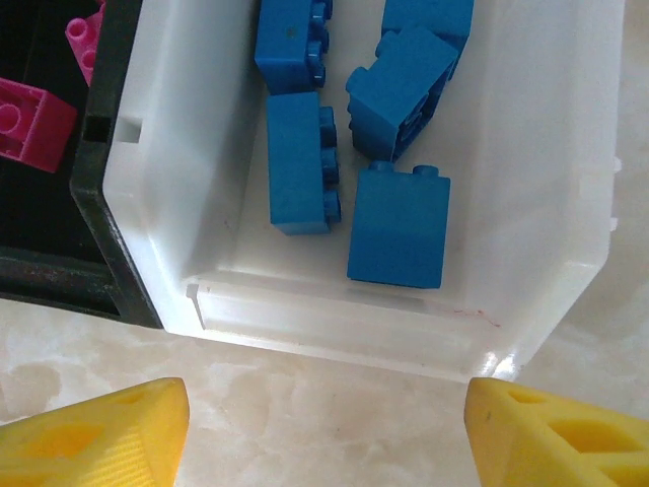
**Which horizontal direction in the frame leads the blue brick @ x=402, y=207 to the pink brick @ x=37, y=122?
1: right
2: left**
2

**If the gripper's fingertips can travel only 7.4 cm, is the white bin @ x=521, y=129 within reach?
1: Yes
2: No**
2

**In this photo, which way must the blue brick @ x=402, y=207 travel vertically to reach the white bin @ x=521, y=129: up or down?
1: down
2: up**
2

